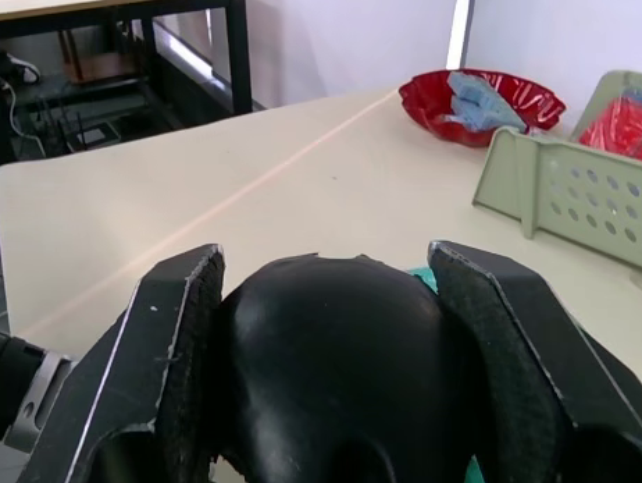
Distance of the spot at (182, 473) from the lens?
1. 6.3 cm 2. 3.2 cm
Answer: 1
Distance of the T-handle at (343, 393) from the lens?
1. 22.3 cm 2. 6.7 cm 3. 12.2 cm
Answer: 2
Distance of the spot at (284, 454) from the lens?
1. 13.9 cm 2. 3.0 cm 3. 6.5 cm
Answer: 3
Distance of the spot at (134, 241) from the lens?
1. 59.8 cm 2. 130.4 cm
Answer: 1
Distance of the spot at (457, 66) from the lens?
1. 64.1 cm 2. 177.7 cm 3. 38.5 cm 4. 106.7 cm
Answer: 4
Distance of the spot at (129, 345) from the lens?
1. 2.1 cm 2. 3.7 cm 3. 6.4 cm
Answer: 3
